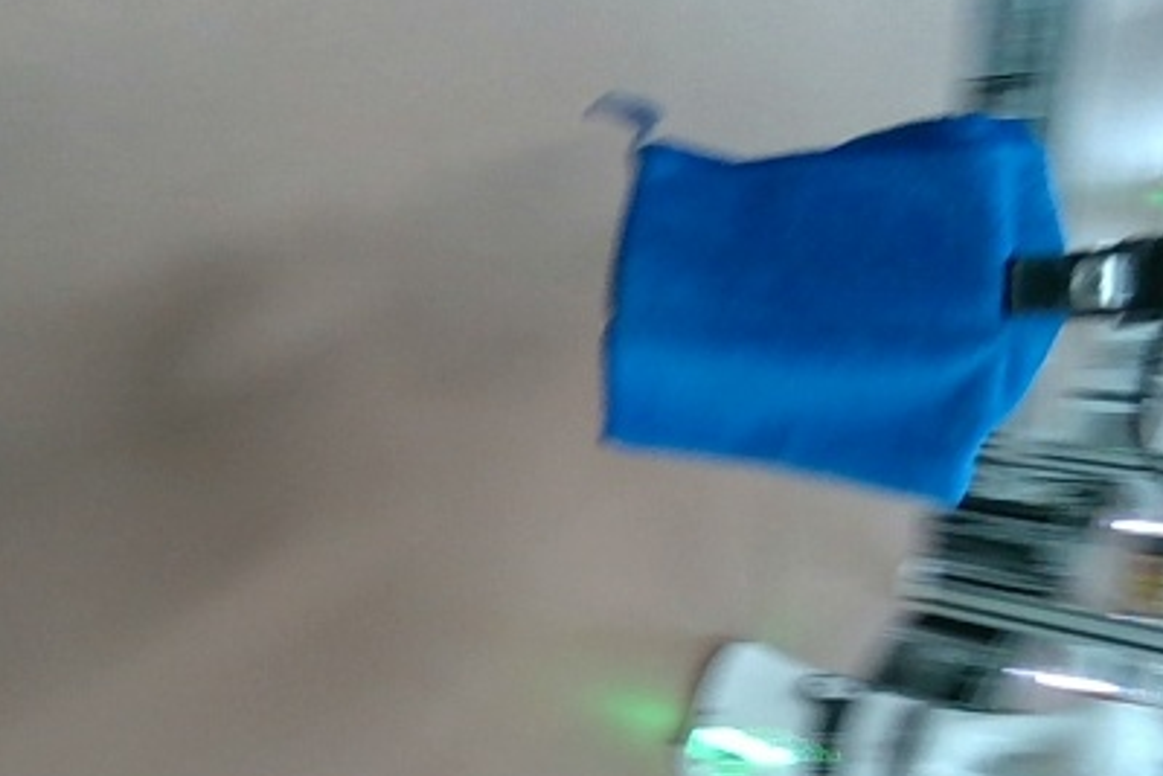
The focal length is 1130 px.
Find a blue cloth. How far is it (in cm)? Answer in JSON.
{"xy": [806, 315], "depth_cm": 40.9}
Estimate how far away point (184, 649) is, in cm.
58.9
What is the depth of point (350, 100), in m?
0.611
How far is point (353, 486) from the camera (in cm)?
67.2
